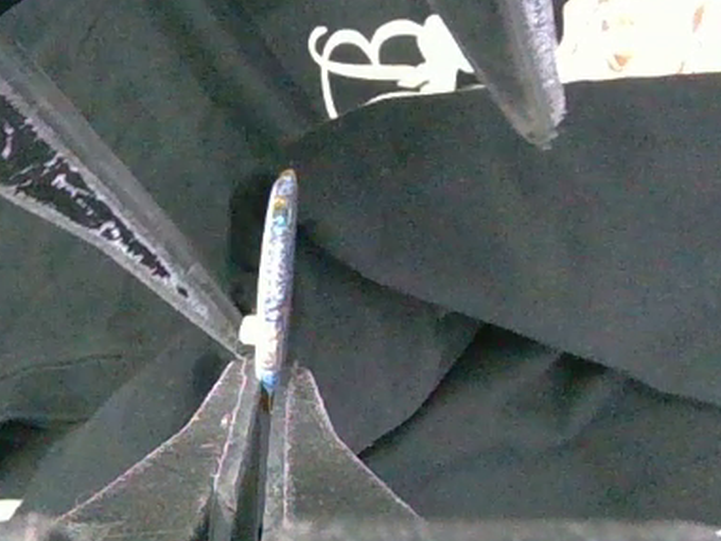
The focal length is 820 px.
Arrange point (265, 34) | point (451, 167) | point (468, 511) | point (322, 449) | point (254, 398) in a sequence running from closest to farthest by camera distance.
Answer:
point (322, 449) < point (254, 398) < point (451, 167) < point (468, 511) < point (265, 34)

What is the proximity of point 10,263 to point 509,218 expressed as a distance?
0.604ft

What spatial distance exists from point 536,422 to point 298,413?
153mm

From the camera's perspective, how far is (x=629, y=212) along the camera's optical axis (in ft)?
0.736

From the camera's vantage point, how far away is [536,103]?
0.150 metres

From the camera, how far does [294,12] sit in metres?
0.284

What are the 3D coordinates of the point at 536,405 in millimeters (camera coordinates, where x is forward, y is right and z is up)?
(250, 52, -41)

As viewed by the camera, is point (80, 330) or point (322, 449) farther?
point (80, 330)

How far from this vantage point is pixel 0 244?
0.968 feet

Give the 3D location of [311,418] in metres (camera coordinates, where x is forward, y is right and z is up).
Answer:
(0.110, -0.007, -0.020)

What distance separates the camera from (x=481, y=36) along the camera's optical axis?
14.8 cm

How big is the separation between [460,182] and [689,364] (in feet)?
0.290

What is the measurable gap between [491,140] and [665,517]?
0.448 feet

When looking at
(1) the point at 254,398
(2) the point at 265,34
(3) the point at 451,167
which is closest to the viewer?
(1) the point at 254,398

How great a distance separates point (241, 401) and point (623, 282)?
0.467 ft

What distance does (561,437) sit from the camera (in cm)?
25.6

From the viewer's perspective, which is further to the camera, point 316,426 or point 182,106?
point 182,106

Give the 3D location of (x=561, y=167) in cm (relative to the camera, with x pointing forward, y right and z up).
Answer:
(22.1, 5.2, 2.7)

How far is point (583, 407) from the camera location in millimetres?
255

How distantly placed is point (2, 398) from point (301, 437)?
8.42 inches

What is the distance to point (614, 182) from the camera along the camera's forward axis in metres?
0.223

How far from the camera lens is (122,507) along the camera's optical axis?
3.15 inches

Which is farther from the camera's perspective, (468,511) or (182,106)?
(182,106)
